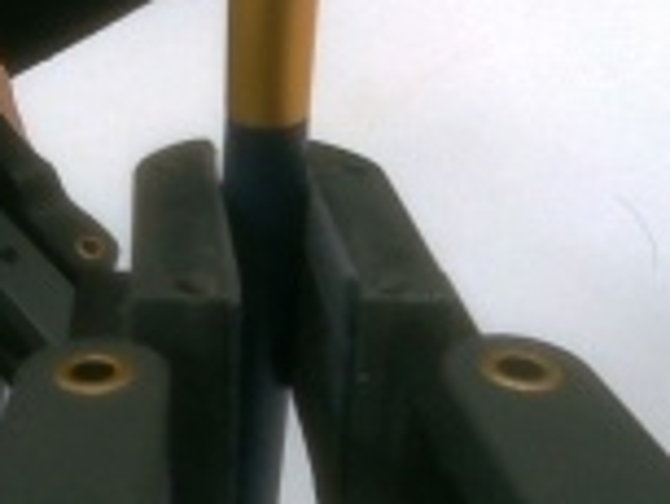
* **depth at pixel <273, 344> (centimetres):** 9.4
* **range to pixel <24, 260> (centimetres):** 15.8
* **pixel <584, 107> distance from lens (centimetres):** 33.5
